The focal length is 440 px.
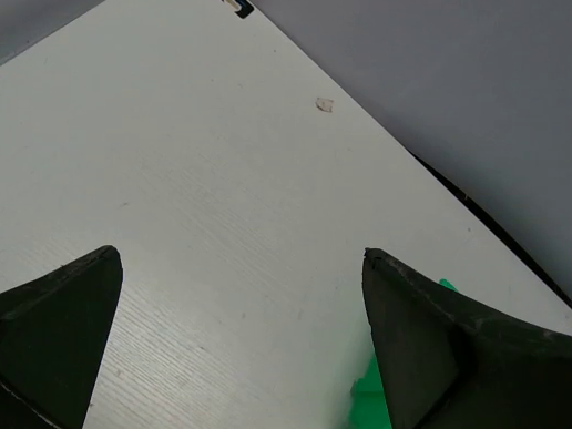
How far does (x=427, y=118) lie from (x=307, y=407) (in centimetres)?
42.3

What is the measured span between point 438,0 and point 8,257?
51.7 cm

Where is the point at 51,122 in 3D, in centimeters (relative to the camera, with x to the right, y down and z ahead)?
(-21.6, -8.5, 38.5)

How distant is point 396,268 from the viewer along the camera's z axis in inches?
4.75

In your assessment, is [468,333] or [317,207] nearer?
[468,333]

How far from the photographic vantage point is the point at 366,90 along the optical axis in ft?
2.076

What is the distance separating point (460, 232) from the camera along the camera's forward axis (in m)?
0.640

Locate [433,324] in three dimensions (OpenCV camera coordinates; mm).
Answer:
(31, 23, 93)

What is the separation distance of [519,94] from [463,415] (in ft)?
1.861

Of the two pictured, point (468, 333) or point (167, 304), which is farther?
point (167, 304)

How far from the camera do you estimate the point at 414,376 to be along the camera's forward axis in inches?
4.10

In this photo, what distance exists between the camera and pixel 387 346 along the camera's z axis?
0.123 m

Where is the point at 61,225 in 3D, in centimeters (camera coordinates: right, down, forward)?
(-19.2, 1.0, 35.8)

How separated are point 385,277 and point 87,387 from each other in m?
0.089

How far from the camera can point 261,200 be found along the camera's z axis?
477mm

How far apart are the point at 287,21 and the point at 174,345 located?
45.3cm

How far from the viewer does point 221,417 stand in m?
0.373

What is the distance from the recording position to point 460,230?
2.105ft

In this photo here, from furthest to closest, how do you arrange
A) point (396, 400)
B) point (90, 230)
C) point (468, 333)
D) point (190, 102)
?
1. point (190, 102)
2. point (90, 230)
3. point (396, 400)
4. point (468, 333)

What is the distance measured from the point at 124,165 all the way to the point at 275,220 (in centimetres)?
16.8

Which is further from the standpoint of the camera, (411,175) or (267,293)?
(411,175)

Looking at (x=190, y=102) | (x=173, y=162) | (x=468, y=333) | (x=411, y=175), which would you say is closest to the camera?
(x=468, y=333)

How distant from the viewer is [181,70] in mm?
484
